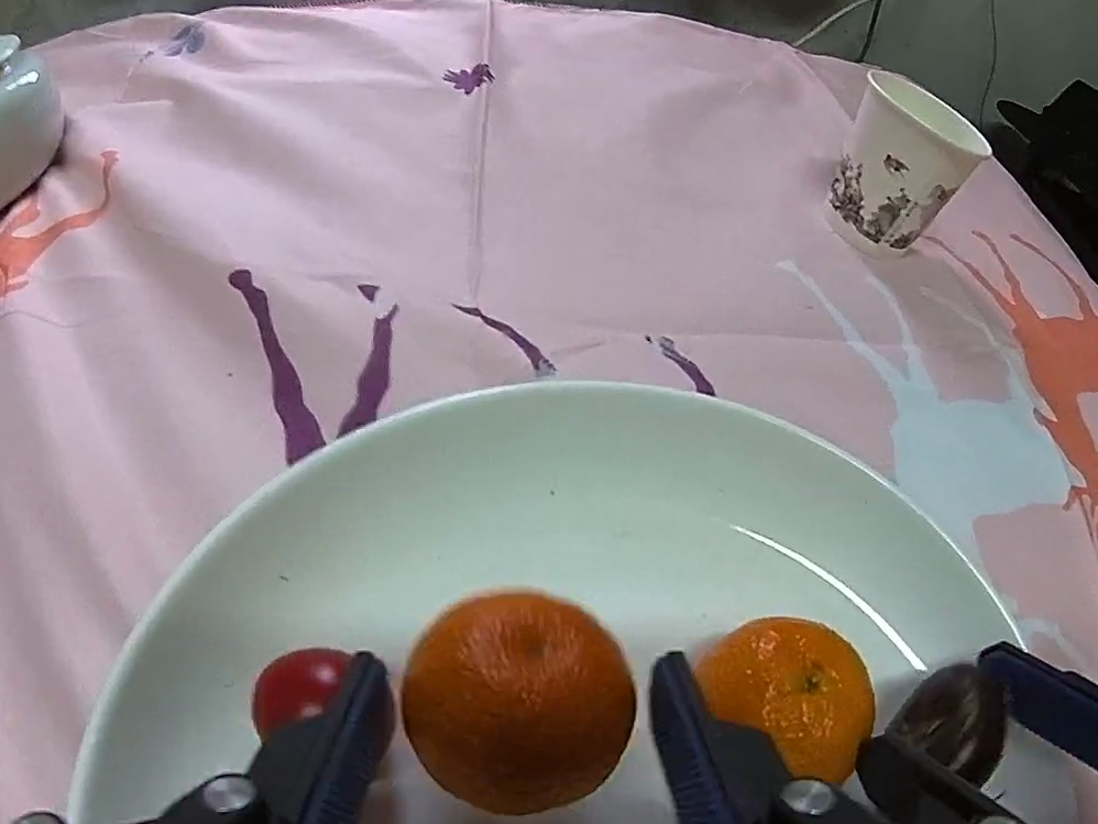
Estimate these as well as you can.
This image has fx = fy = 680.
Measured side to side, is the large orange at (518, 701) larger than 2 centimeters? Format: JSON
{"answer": true}
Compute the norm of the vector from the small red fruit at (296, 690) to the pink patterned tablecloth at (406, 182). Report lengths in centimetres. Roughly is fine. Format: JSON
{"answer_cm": 24}
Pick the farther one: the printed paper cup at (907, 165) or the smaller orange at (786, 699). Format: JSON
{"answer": "printed paper cup"}
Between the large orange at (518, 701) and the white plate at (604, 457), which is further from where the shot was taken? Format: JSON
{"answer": "white plate"}
